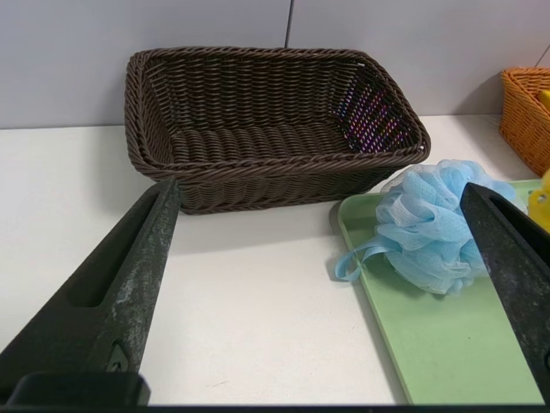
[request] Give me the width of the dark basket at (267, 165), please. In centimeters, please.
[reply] 19 centimeters.
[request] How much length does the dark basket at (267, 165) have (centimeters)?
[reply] 29 centimeters.
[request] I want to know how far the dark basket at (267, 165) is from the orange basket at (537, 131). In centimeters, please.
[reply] 40 centimeters.
